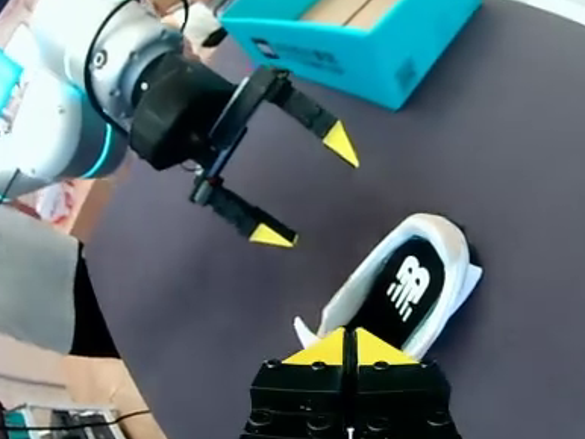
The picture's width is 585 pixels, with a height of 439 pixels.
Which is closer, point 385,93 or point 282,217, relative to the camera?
point 385,93

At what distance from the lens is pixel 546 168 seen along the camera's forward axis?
0.28 meters

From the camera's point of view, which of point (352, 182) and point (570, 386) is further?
point (352, 182)

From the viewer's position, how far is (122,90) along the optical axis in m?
0.22

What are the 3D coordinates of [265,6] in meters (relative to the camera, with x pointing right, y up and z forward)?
(-0.074, 0.430, 0.548)

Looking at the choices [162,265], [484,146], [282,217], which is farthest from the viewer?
[162,265]

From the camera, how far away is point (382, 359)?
0.278 ft

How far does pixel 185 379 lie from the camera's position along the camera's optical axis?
44.5cm

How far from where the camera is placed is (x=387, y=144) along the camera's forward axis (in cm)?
39.8

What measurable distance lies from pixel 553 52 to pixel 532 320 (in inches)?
15.30

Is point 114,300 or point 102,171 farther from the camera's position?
point 114,300

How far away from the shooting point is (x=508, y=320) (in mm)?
258

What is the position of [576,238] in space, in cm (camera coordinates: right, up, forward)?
(29.8, -2.3, 23.9)

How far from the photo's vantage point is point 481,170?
1.057 feet

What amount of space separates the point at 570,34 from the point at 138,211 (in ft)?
2.94

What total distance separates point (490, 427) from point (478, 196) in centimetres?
26.1

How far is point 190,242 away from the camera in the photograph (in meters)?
0.53

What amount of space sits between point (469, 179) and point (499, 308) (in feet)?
0.50

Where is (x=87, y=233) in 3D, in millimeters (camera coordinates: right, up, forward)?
(-1342, -96, 1756)

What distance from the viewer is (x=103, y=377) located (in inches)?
71.94

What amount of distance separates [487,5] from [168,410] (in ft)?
2.92

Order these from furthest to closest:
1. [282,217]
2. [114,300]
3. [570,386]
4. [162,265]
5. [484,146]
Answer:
[114,300] > [162,265] > [282,217] > [484,146] > [570,386]

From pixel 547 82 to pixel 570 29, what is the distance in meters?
0.15
